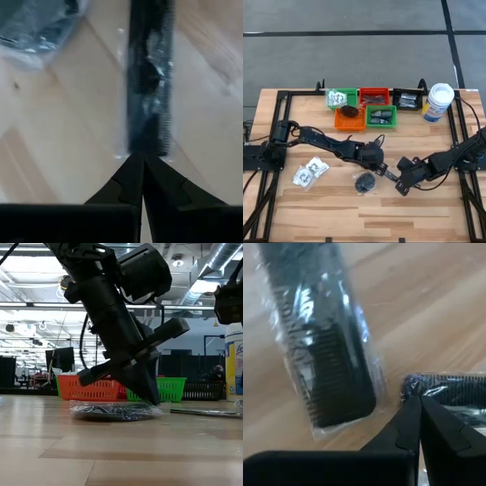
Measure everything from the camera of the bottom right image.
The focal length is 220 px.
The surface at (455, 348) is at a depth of 9.8 centimeters.
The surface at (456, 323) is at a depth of 9.9 centimeters.
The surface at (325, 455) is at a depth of 3.5 centimeters.
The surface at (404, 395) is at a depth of 9.4 centimeters.
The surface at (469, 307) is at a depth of 10.0 centimeters.
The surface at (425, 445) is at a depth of 8.4 centimeters.
